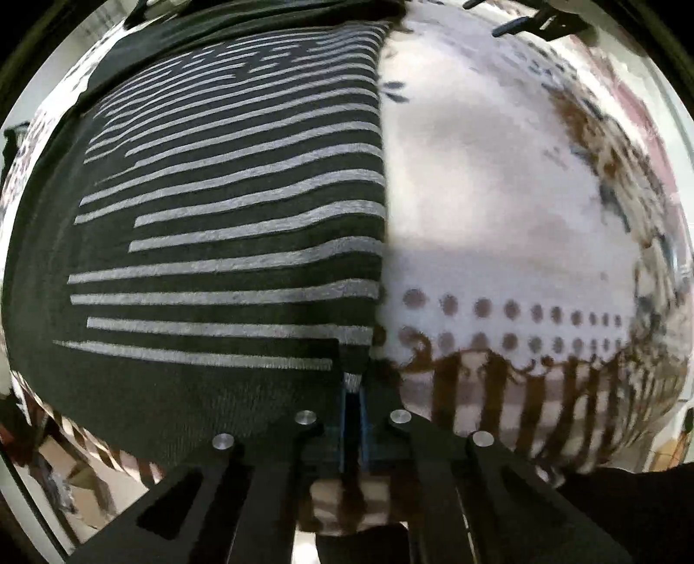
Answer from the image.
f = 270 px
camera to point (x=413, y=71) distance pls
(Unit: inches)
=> Its depth is about 6.7 inches.
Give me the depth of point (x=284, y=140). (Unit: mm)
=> Depth: 158 millimetres.
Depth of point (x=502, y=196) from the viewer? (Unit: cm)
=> I'd estimate 14.7 centimetres.
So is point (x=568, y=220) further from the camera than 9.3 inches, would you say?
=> No
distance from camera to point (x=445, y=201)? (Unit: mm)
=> Roughly 145 millimetres.
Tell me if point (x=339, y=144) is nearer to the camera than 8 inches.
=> Yes
